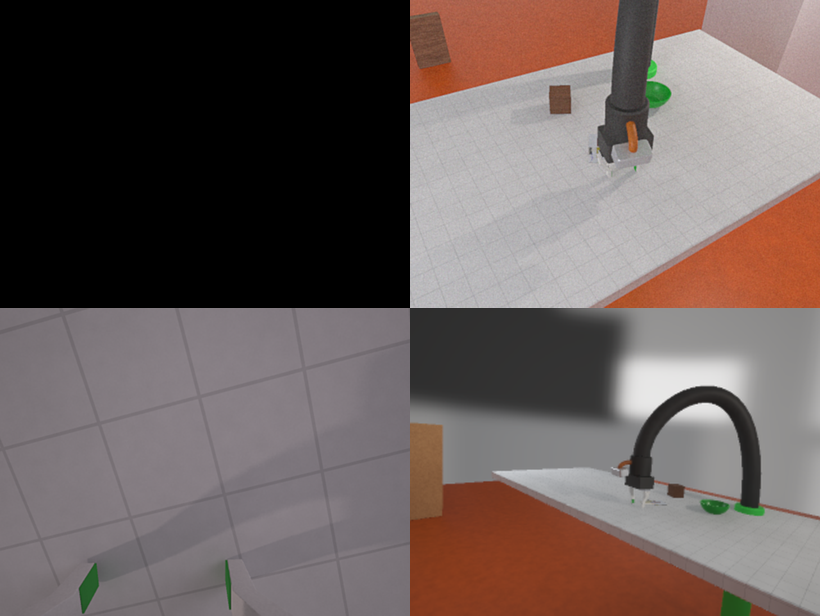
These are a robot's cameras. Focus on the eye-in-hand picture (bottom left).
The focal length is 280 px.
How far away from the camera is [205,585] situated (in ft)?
0.352

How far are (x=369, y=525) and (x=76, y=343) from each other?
0.118m

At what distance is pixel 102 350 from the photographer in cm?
9.0

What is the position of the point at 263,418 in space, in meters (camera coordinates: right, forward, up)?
(0.020, 0.094, 0.014)

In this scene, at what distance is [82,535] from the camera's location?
0.339ft

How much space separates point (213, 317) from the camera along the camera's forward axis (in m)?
0.088

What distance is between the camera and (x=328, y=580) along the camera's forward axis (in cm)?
10.6

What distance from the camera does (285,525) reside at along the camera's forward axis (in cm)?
10.2

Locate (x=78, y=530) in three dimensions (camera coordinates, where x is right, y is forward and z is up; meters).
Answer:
(-0.046, 0.103, -0.025)

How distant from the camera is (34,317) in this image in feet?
0.288

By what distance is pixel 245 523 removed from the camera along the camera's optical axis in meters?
0.102

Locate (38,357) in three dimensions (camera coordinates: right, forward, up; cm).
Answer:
(-5.4, 9.0, 3.4)

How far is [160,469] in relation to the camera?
9.8 cm
